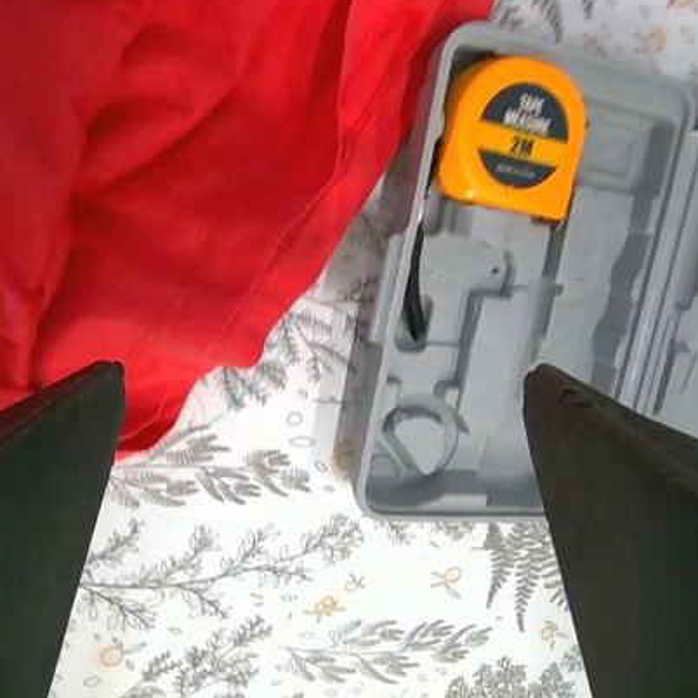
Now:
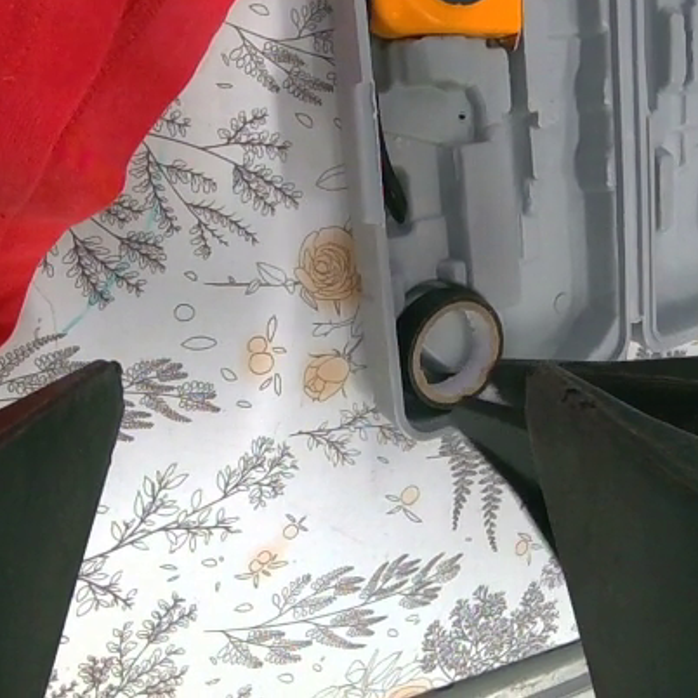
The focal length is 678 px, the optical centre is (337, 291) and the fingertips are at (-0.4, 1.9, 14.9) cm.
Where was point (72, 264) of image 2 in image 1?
[220, 379]
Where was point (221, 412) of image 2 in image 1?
[311, 492]
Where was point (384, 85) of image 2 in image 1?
[433, 230]
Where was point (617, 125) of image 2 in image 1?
[637, 316]
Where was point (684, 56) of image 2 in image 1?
out of view
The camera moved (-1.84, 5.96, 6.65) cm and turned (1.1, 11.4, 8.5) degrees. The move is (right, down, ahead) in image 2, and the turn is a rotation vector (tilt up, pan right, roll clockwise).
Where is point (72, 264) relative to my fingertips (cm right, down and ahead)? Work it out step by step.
In image 1: (220, 379)
Lens distortion: small
Without the rotation = (220, 379) rotated by (-1.1, -11.4, -8.5) degrees = (91, 425)
Disparity in y = 425 - 264 = 161 px
Pixels from centre = 425 - 291 = 134 px
Depth = (focal length · move down - pixels from centre · move ahead) / disparity = (678 · 5.96 - 134 · 6.65) / 161 = (4040.88 - 891.1) / 161 = 3149.78 / 161 = 19.6 cm
Right of the camera = (x - centre x) · depth / focal length = (72 - 337) · 19.6 / 678 = -7.7 cm
Down from the camera = (y - centre y) · depth / focal length = (264 - 291) · 19.6 / 678 = -0.8 cm
From the fingertips = (right, down, depth) - fingertips = (-7.7, -0.8, 19.6) - (-0.4, 1.9, 14.9) = (-7.3, -2.7, 4.7) cm
Is that point where the fingertips would close? no
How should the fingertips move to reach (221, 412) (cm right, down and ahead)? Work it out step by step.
In image 1: (311, 492)
Lens distortion: small
Without the rotation = (311, 492) rotated by (-1.1, -11.4, -8.5) degrees = (205, 523)
Disparity in y = 523 - 412 = 111 px
Pixels from centre = 523 - 291 = 232 px
Depth = (focal length · move down - pixels from centre · move ahead) / disparity = (678 · 5.96 - 232 · 6.65) / 111 = (4040.88 - 1542.8) / 111 = 2498.08 / 111 = 22.5 cm
Right of the camera = (x - centre x) · depth / focal length = (221 - 337) · 22.5 / 678 = -3.8 cm
Down from the camera = (y - centre y) · depth / focal length = (412 - 291) · 22.5 / 678 = 4.0 cm
From the fingertips = (right, down, depth) - fingertips = (-3.8, 4.0, 22.5) - (-0.4, 1.9, 14.9) = (-3.4, 2.1, 7.6) cm
Is that point where the fingertips would close? no
